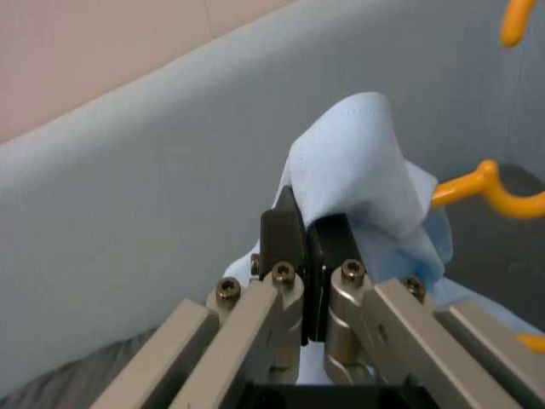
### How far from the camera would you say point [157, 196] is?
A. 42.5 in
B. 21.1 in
B. 21.1 in

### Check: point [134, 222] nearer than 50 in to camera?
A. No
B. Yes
B. Yes

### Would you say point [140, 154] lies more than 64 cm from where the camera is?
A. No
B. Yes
A. No

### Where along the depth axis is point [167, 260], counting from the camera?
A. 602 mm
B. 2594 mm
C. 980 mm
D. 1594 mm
A. 602 mm

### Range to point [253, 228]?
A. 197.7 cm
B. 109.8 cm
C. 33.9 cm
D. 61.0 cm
D. 61.0 cm

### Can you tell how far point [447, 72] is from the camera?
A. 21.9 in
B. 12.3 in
A. 21.9 in

